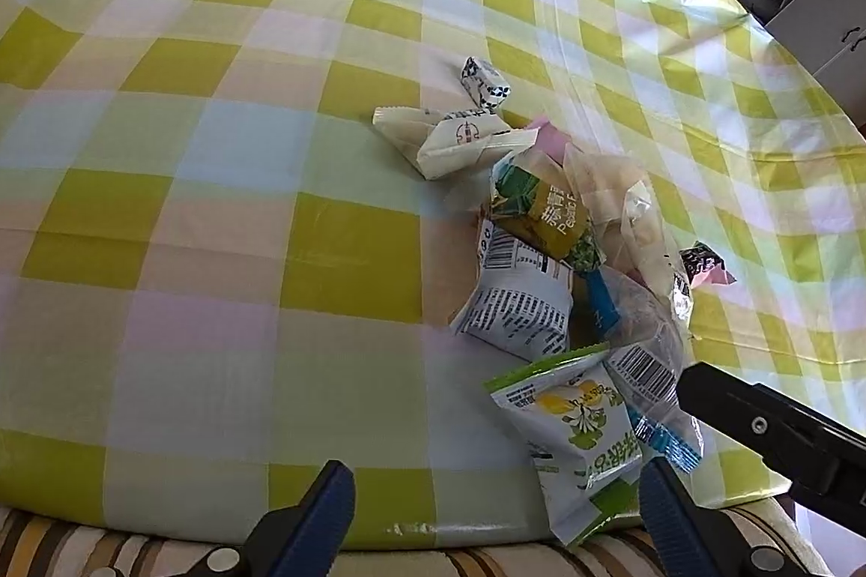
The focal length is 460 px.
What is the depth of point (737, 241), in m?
0.383
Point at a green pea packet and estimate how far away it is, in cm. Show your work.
Position in the image: (565, 403)
Edges: (533, 462), (629, 418)
Size in the image = √((629 - 533)² + (462 - 418)²) = 106 px
Physical size ≈ 4.1 cm
Distance from the camera = focal length × physical size / size in the image = 460 × 4.1 / 106 = 17.8 cm
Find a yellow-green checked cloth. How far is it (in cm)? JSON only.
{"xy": [174, 285], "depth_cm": 13.7}
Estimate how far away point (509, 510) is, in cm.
16.9
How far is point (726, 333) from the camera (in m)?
0.302
